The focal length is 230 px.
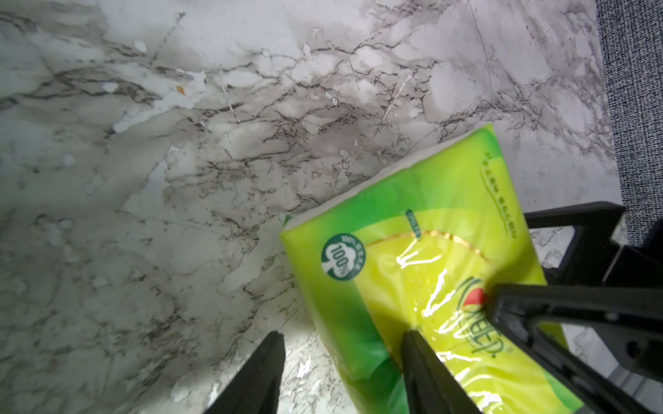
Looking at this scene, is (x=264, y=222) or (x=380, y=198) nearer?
(x=380, y=198)

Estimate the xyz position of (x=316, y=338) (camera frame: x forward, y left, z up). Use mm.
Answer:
(131, 12, -68)

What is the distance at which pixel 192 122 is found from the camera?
4.36 inches

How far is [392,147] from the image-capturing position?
163 mm

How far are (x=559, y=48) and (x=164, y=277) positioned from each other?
1.491ft

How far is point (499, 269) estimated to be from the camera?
0.103 metres

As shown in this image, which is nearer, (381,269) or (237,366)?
(381,269)

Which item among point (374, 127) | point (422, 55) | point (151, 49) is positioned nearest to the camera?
point (151, 49)

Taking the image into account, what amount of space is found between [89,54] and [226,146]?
2.34 inches

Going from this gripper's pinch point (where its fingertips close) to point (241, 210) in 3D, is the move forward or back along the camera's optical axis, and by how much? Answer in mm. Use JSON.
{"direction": "forward", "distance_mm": 23}

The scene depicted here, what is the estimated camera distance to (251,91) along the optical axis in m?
0.123

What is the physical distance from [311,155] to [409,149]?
77 millimetres

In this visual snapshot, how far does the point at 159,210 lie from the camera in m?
0.103

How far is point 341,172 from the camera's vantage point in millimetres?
144

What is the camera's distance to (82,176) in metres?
0.093

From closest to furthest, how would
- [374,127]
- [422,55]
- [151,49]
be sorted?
[151,49]
[374,127]
[422,55]

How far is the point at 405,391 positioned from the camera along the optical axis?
3.58 inches

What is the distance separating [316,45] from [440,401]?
16.8cm

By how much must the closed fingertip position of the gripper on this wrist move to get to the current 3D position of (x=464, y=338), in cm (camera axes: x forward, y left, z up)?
(0.3, -5.4, -0.1)

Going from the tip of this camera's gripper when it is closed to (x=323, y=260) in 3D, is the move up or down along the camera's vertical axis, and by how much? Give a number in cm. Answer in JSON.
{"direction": "up", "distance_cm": 3.3}

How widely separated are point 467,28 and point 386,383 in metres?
0.265

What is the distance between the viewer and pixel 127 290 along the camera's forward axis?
0.317 feet

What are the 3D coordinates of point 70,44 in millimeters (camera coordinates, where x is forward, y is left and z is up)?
(94, 108, 63)

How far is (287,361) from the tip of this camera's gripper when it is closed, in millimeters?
46

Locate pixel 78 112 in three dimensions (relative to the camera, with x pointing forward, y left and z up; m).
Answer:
(0.093, 0.105, 0.037)

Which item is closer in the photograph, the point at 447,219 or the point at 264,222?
the point at 447,219

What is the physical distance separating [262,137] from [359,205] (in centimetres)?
7.1
